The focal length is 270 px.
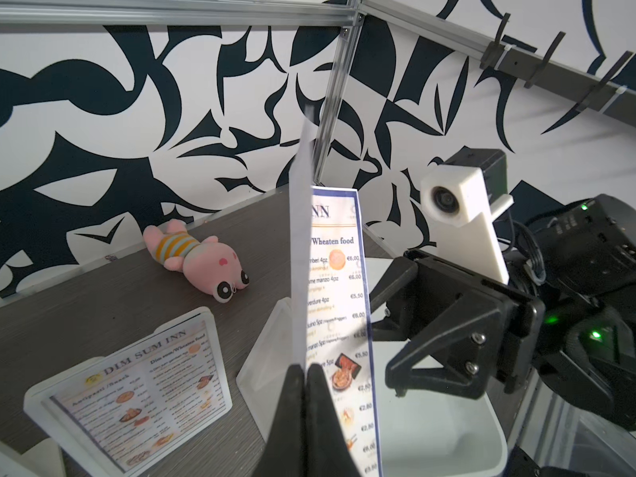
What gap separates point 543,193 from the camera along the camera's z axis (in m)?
0.510

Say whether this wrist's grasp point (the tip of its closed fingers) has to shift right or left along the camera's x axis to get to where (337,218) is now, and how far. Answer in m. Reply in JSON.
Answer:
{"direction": "right", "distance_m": 0.019}

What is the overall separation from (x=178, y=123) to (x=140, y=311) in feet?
1.131

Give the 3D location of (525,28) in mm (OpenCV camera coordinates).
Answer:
(329, -315, 438)

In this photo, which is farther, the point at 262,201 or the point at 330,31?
the point at 262,201

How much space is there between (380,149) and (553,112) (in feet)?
1.120

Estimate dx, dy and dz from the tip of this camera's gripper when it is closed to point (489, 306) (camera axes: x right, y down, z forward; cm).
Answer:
(10.9, -0.9, 7.4)

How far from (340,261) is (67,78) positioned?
1.551 ft

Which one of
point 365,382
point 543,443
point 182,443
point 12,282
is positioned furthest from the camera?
point 543,443

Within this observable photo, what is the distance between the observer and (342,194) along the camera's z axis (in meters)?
0.177

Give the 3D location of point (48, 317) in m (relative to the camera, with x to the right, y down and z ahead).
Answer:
(-0.470, 0.128, 0.436)

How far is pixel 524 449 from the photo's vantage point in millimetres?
499

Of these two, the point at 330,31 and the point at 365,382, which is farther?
the point at 330,31

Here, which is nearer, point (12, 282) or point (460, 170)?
point (460, 170)

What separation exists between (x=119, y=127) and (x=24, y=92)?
11.8cm

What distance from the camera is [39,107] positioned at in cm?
34.7

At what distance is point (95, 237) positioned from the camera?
512 mm

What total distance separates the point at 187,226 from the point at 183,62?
13.66 inches

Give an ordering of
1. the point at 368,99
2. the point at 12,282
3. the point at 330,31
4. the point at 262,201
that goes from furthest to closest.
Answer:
the point at 262,201
the point at 368,99
the point at 330,31
the point at 12,282

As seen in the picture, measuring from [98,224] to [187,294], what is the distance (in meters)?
0.218

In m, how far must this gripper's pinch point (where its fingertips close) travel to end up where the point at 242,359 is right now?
0.429

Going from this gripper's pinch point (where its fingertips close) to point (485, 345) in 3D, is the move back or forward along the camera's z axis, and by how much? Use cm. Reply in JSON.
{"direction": "forward", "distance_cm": 7.8}

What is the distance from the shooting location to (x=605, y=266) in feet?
0.637

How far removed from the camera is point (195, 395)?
35.6 cm

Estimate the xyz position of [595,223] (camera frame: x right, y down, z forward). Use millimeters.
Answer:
(189, -10, 196)

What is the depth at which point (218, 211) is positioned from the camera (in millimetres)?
709

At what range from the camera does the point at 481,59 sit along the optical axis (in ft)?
1.528
